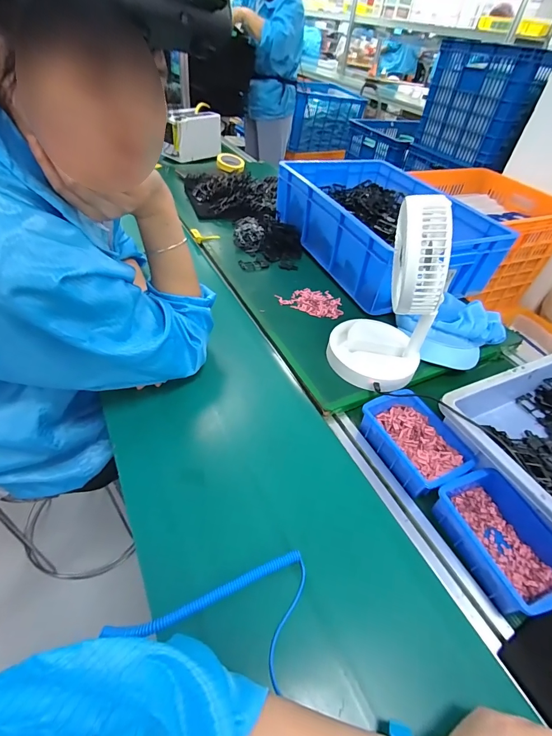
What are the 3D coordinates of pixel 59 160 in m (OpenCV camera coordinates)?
(-0.213, -0.204, 0.351)

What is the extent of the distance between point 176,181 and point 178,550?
1.10 metres

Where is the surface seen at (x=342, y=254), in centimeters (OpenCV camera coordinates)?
(14.4, -24.7, 77.6)

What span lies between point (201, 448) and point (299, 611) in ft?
0.76

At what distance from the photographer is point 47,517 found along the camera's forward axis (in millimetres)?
1109

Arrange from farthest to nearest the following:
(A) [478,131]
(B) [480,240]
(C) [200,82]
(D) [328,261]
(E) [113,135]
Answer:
(C) [200,82] > (A) [478,131] > (D) [328,261] > (B) [480,240] > (E) [113,135]

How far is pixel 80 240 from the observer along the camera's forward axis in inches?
15.14

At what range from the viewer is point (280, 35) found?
5.311 ft

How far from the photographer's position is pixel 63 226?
1.220 ft

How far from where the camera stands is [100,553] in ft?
3.55

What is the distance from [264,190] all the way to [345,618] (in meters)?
1.09

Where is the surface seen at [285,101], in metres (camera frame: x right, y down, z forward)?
(0.053, -1.443, 1.930)

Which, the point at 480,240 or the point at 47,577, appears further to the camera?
the point at 47,577

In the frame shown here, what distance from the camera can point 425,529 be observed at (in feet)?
1.51

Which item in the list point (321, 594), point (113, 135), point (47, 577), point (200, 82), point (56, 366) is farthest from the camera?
point (200, 82)

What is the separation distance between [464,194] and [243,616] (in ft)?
5.23

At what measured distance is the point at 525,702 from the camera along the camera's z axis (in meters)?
0.34

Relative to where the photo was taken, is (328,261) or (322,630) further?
(328,261)

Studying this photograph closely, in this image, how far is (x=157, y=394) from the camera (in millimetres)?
565

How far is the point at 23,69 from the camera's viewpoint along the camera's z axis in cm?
30.6

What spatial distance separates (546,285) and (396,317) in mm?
1056

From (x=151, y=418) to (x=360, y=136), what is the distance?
1.94 metres

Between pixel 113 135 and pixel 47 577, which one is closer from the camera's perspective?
pixel 113 135
